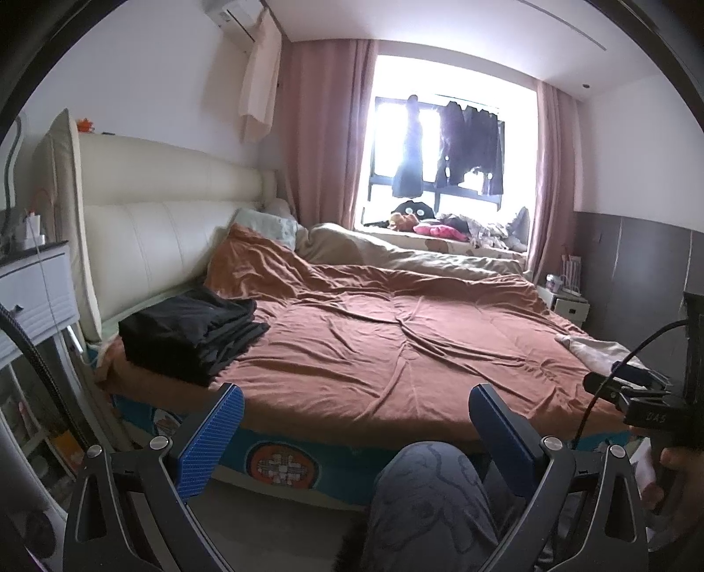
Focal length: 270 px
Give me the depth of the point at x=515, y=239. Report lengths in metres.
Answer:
~2.156 metres.
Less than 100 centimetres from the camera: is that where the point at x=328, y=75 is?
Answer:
No.
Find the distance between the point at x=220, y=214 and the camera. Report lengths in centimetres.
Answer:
~124.8 centimetres.
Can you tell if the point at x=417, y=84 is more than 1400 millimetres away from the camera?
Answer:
Yes.
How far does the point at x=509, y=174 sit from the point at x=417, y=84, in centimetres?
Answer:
~130.0 centimetres.
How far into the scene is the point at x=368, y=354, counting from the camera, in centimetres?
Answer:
~65.9 centimetres.
